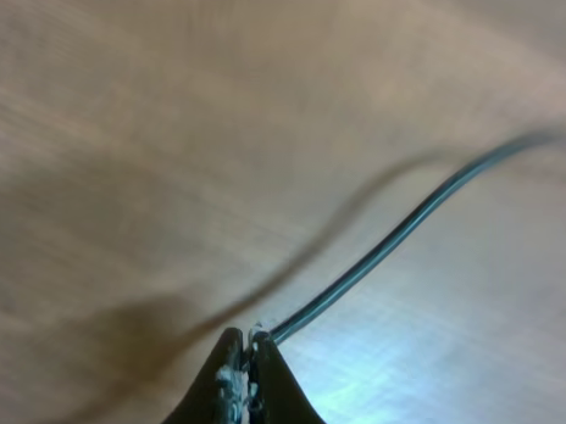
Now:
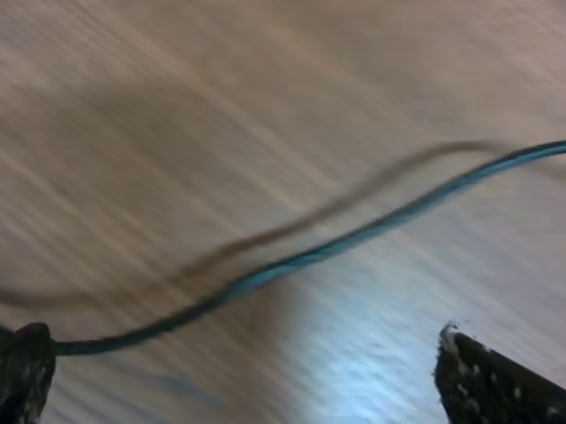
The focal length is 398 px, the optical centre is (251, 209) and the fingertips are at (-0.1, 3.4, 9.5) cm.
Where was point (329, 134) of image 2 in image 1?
[284, 181]
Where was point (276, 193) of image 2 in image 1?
[242, 253]
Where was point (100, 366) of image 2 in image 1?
out of view
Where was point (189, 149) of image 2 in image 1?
[138, 227]
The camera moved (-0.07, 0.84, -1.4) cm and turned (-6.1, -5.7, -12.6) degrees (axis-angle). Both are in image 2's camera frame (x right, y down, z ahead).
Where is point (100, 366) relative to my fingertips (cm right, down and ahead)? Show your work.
Same point in image 1: out of view, so can't triangulate
Estimated depth: about 14.6 cm
Right of the camera = (x - centre x) * depth / focal length = (100 - 251) * 14.6 / 398 = -5.5 cm
Down from the camera = (y - centre y) * depth / focal length = (366 - 209) * 14.6 / 398 = 5.8 cm
Offset = (right, down, depth) - fingertips = (-5.5, 5.8, 14.6) - (-0.1, 3.4, 9.5) = (-5.4, 2.4, 5.1) cm
Would closing now pinch that exact spot? no
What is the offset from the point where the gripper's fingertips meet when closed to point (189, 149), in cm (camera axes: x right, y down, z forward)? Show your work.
Same point in image 1: (138, 227)
Lens distortion: small
Without the rotation = (138, 227) rotated by (6.1, 5.7, 12.6) degrees = (183, 165)
Shift in y = 165 - 149 = 16 px
Pixels from centre = 165 - 209 = -44 px
Depth = (focal length * move down - pixels from centre * move ahead) / shift = (398 * 0.84 - (-44) * (-1.4)) / 16 = (334.32 - 61.6) / 16 = 272.72 / 16 = 17.0 cm
Right of the camera = (x - centre x) * depth / focal length = (189 - 251) * 17.0 / 398 = -2.6 cm
Down from the camera = (y - centre y) * depth / focal length = (149 - 209) * 17.0 / 398 = -2.6 cm
Offset = (right, down, depth) - fingertips = (-2.6, -2.6, 17.0) - (-0.1, 3.4, 9.5) = (-2.5, -6.0, 7.5) cm
Would closing now pinch that exact spot? no
